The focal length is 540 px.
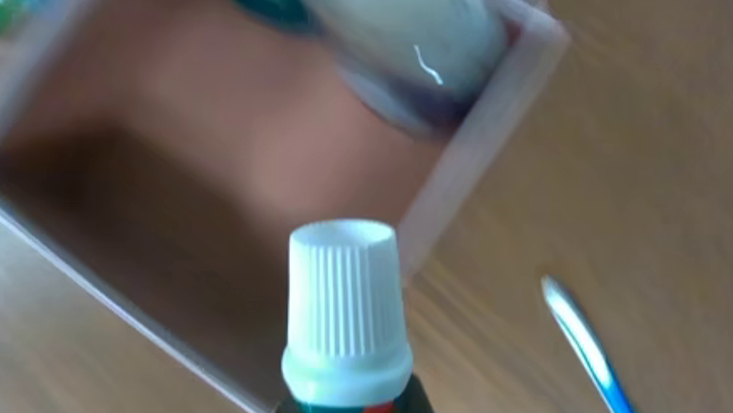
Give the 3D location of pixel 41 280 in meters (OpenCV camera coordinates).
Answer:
(-0.198, 0.045, 0.315)

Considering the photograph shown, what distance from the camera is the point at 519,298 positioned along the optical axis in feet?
0.947

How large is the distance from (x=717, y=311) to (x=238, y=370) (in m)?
0.234

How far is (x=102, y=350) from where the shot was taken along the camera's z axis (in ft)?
1.006

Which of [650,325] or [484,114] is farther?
[650,325]

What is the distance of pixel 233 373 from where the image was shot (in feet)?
0.714

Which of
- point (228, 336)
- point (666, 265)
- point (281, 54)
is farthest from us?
point (281, 54)

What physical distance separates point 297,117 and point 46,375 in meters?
0.214

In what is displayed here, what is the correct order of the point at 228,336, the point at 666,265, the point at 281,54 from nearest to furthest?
the point at 228,336 < the point at 666,265 < the point at 281,54

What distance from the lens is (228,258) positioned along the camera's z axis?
0.304 metres

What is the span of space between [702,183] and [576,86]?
79 millimetres

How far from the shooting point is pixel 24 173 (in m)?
0.276

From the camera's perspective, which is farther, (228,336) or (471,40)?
(228,336)

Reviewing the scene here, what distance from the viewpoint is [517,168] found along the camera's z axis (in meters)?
0.296

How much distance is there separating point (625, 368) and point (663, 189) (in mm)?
93

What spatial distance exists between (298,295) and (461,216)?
222 mm

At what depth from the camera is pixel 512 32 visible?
0.215 metres

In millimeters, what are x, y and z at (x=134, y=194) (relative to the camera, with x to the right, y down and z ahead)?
(-137, -7, 312)

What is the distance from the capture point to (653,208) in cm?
28.8

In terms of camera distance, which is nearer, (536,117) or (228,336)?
(228,336)

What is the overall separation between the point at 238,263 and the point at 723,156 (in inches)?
10.26

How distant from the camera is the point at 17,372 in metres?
0.310

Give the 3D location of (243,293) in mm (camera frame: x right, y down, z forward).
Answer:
(-69, 49, 300)
